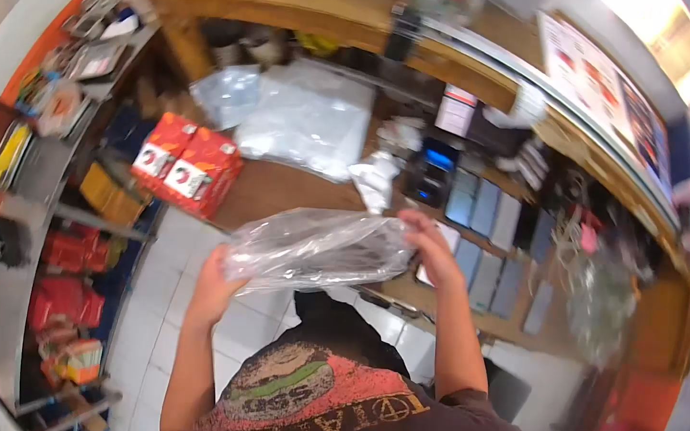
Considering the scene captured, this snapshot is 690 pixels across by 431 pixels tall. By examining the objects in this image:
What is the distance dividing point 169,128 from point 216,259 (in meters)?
0.41

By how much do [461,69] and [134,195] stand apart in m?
1.48

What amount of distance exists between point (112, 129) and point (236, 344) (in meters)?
1.31

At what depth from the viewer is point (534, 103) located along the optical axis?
0.41 meters

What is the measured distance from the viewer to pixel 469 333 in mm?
432

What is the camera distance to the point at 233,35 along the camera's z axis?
2.204 feet

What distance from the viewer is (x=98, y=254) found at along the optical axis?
117.0cm

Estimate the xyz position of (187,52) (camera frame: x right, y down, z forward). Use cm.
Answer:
(-41.7, -45.8, 63.7)

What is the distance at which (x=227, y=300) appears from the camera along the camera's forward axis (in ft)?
1.35

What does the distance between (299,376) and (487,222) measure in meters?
0.67

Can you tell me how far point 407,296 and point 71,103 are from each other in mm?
1205

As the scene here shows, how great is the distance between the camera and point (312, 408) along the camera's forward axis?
240 millimetres

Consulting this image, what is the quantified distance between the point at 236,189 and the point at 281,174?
0.12 metres

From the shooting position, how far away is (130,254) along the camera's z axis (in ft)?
4.29

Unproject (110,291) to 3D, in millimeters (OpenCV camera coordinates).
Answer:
(-1318, 436, 1243)

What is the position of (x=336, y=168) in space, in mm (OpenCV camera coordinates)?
(-21, -118, 747)

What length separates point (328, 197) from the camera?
2.418 ft

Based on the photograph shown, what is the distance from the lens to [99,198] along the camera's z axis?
1.11 meters
